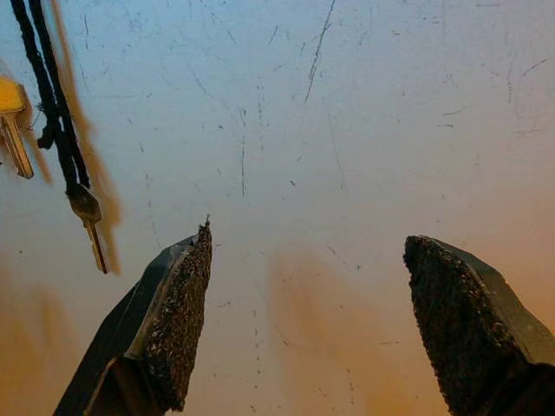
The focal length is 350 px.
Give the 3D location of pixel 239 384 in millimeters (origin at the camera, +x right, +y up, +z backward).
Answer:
(-21, -103, -200)

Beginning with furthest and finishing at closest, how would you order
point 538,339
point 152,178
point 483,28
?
1. point 152,178
2. point 483,28
3. point 538,339

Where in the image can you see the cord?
(52,96)

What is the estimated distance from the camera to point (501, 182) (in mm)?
142

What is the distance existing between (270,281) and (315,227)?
0.122 feet

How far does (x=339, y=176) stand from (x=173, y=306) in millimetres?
99

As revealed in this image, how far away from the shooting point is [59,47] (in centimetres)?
16.4

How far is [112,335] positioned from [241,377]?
0.15m

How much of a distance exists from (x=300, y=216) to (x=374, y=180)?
0.121 ft

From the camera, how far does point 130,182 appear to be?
0.18 meters

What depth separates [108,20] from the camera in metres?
0.16

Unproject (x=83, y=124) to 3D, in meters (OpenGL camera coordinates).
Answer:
(-0.095, 0.039, -0.172)

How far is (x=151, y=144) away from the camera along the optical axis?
0.555 ft

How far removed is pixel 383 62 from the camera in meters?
0.14

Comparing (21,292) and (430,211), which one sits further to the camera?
(21,292)

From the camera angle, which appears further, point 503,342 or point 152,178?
point 152,178

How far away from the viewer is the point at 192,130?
0.535 ft

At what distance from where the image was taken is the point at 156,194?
17.6 centimetres
